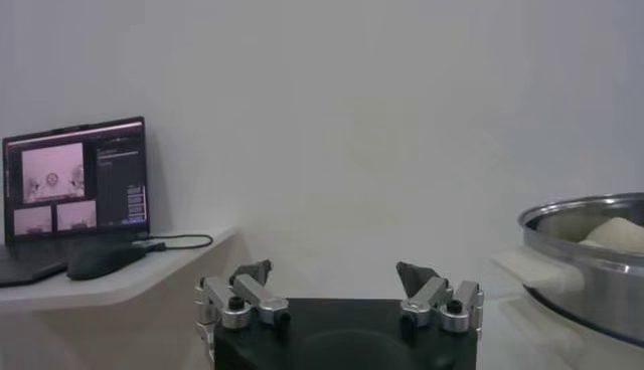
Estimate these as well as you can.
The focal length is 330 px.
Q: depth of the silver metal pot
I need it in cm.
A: 27.9cm
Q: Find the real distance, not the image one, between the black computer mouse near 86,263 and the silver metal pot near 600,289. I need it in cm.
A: 58.0cm
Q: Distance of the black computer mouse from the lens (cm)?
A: 44.2cm
